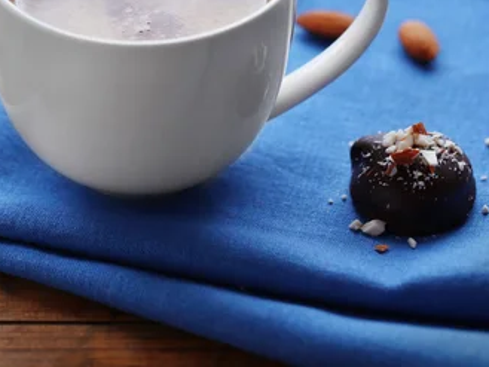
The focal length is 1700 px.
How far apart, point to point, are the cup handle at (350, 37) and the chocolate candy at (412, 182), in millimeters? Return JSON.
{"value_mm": 50}
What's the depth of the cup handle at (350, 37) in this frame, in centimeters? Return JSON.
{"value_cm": 51.6}
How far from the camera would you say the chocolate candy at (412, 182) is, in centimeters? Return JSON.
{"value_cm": 49.5}
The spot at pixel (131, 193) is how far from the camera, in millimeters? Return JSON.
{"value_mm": 506}
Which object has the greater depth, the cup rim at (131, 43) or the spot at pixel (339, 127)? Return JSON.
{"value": "spot at pixel (339, 127)"}
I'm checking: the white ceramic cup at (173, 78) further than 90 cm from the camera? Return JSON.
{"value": false}
